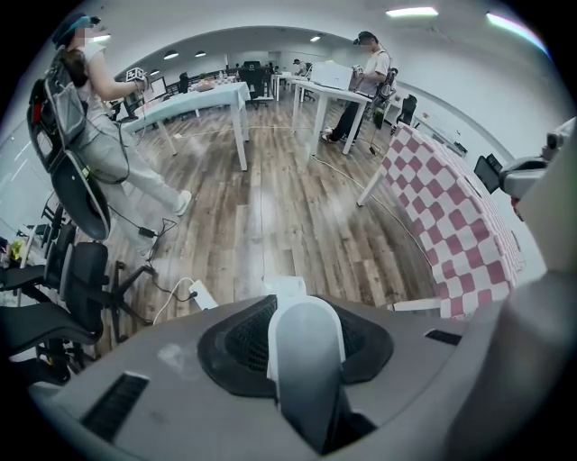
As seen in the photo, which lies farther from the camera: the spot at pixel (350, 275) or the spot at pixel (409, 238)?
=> the spot at pixel (409, 238)
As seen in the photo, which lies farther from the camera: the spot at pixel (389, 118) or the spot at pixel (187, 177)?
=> the spot at pixel (389, 118)
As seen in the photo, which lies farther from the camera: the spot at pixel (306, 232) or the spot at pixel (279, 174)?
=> the spot at pixel (279, 174)
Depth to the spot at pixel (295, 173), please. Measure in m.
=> 1.32 meters
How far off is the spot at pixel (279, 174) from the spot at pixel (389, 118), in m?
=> 4.53 meters
